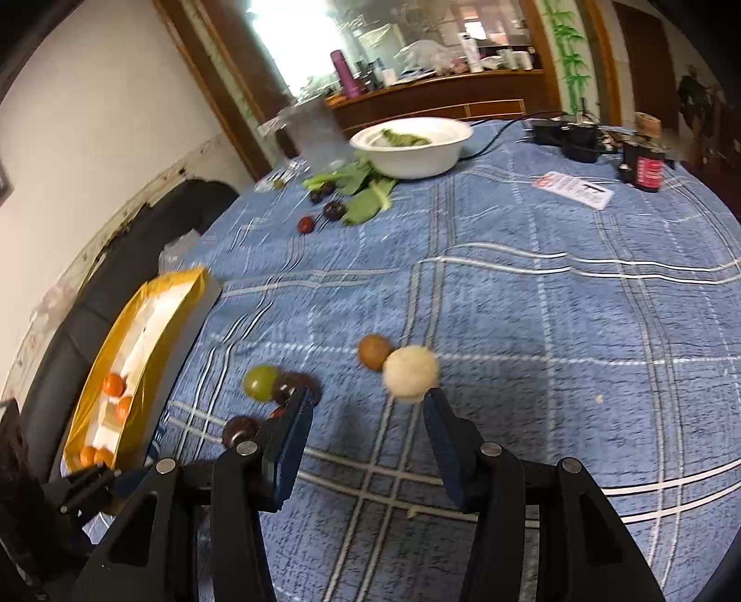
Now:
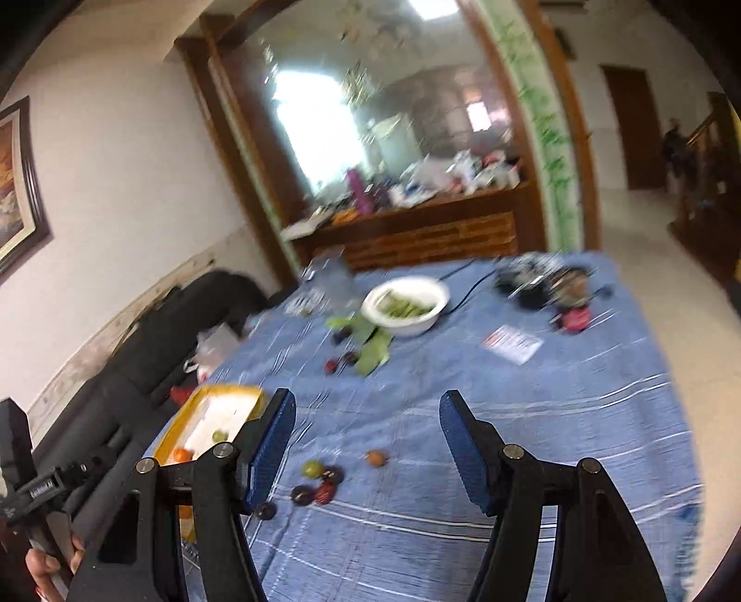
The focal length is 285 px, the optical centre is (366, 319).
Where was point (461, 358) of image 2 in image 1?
[507, 197]
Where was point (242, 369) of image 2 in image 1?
[194, 259]
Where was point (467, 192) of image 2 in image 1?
[473, 71]
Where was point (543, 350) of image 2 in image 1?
[621, 199]
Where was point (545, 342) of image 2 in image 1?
[619, 192]
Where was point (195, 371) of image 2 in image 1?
hidden
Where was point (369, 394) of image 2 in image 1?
[365, 249]
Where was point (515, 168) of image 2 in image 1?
[527, 54]
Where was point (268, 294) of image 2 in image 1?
hidden
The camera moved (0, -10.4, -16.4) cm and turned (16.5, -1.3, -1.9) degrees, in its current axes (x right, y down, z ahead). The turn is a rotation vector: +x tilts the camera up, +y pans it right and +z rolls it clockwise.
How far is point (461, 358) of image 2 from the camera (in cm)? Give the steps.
Same point in image 1: (507, 197)
Lens distortion: too large to triangulate
Estimated depth ≈ 42.1 cm
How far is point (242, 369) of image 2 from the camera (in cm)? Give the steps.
Same point in image 1: (194, 259)
Lens distortion: too large to triangulate
Estimated depth ≈ 61.2 cm
